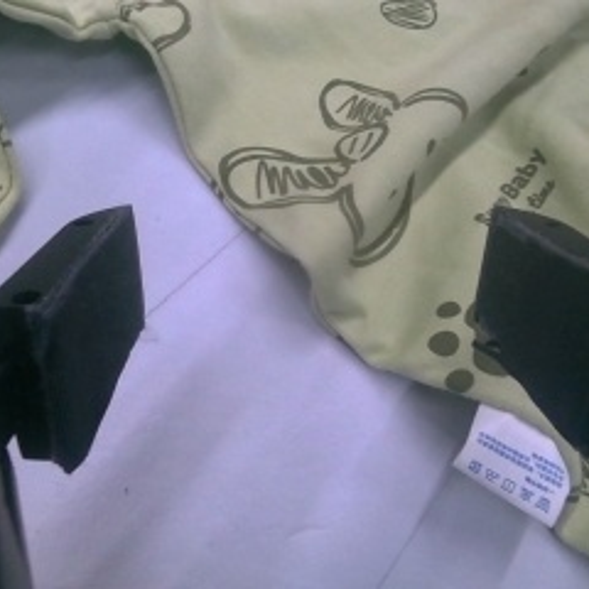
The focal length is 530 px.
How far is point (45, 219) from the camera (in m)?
0.16
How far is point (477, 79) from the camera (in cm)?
17.9
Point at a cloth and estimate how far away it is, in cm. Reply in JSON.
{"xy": [384, 116], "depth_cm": 17.1}
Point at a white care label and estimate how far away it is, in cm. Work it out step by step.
Location: (506, 460)
Edges: (498, 495), (538, 432)
Size in pixels = sqrt((538 - 498)**2 + (495 - 432)**2) = 75 px
Physical size ~ 2.0 cm
Distance from the camera = focal length * physical size / size in pixels = 530 * 2.0 / 75 = 14.1 cm
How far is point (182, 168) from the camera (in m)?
0.18
